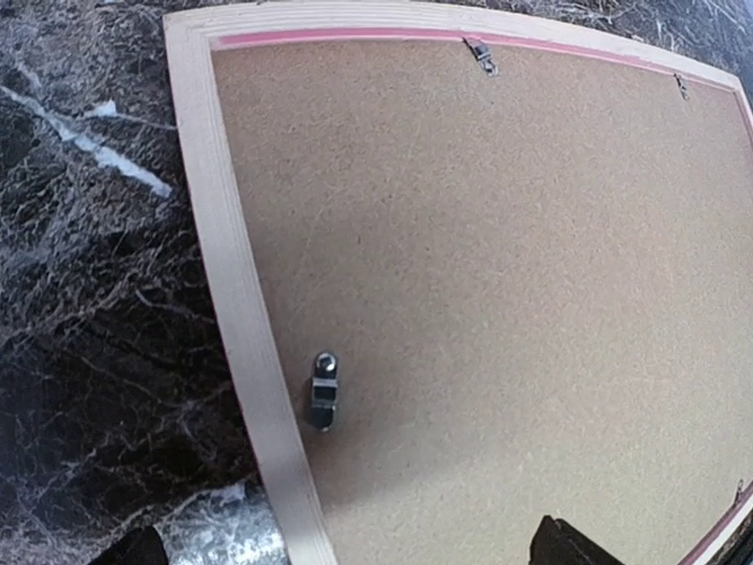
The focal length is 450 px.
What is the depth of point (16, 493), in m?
0.118
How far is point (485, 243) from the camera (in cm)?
15.8
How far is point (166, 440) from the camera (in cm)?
13.5
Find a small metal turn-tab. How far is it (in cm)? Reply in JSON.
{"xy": [326, 367], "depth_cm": 14.0}
